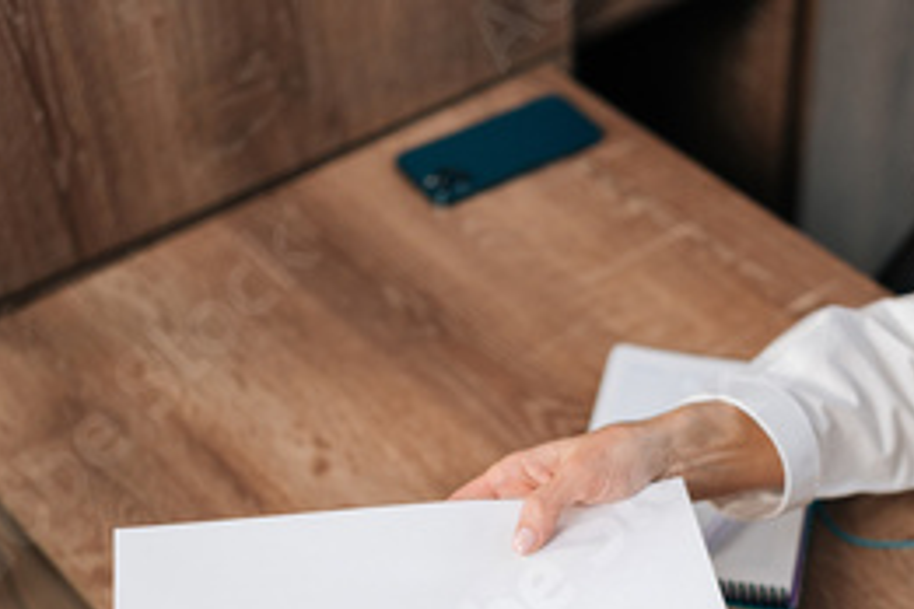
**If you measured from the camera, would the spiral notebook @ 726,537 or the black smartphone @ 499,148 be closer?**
spiral notebook

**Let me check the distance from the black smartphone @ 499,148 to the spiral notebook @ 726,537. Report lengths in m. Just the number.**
0.39

